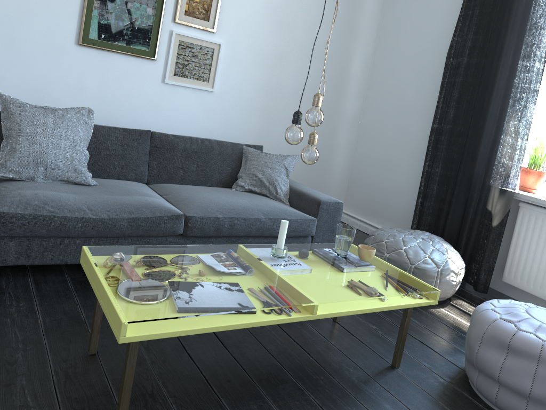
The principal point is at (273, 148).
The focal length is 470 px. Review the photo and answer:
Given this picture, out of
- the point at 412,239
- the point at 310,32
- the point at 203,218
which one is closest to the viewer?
the point at 203,218

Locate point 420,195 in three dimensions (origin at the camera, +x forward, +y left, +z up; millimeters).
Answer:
(3902, -1230, -383)

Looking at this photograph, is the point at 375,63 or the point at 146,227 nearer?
the point at 146,227

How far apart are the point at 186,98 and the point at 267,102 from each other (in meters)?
0.76

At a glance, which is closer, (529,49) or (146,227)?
(146,227)

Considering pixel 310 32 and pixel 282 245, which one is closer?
pixel 282 245

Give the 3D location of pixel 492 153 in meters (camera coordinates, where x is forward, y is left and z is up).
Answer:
(3.41, -1.60, -0.03)

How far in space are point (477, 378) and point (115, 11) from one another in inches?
123

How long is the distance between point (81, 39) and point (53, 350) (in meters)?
2.18

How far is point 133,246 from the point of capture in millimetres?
11618

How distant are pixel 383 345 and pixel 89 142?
2131 mm

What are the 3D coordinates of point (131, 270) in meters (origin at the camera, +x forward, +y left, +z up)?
(10.80, 3.24, -2.79)

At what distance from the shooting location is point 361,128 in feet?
15.7

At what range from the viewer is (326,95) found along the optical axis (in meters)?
4.51

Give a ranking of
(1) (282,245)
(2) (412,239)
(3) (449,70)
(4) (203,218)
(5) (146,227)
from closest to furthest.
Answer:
(1) (282,245) < (5) (146,227) < (4) (203,218) < (2) (412,239) < (3) (449,70)

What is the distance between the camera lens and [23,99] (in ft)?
10.4

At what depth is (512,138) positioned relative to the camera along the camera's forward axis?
3.29 m

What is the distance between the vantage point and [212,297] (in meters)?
10.6

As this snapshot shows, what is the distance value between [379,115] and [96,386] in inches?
140

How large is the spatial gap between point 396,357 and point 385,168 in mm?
2484

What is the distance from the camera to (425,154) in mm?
4076

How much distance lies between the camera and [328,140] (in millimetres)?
4623

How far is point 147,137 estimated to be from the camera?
3.29 meters
